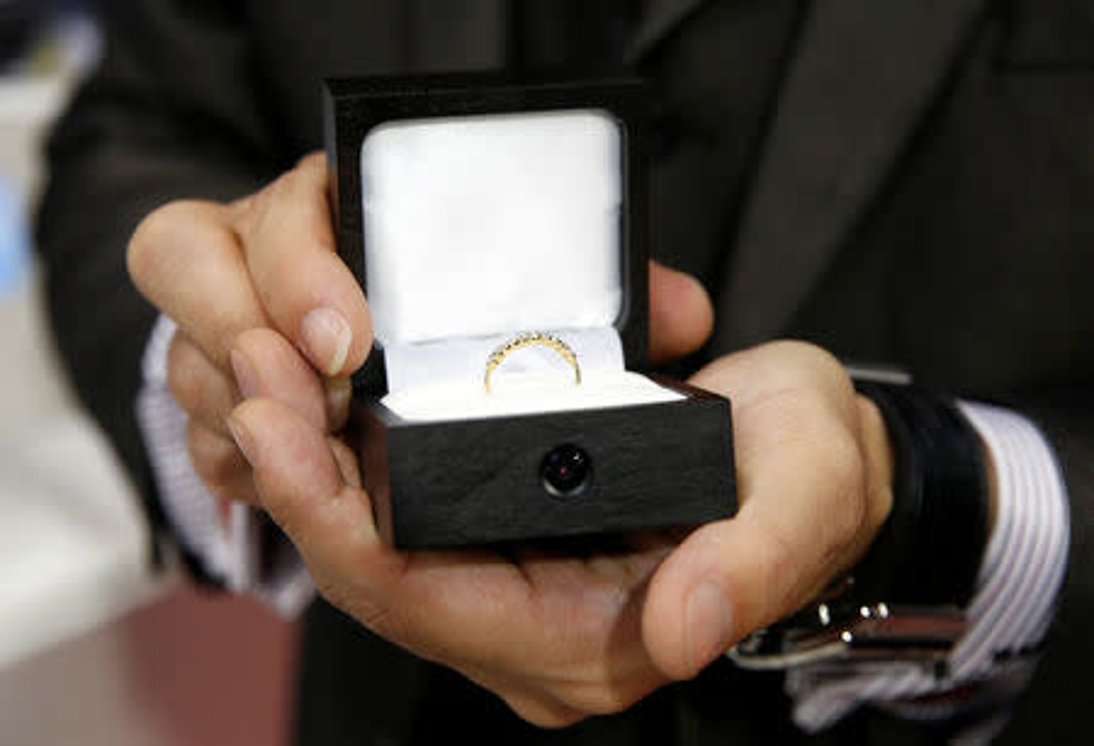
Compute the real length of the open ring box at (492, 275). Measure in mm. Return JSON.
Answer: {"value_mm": 99}
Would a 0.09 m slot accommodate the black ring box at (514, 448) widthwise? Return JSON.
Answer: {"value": true}
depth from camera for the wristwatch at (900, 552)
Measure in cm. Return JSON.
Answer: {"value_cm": 36.8}
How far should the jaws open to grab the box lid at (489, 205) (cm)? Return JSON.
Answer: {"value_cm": 6.8}
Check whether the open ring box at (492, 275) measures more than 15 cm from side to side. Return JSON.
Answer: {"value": false}
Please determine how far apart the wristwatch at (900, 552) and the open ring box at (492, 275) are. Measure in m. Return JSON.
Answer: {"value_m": 0.105}
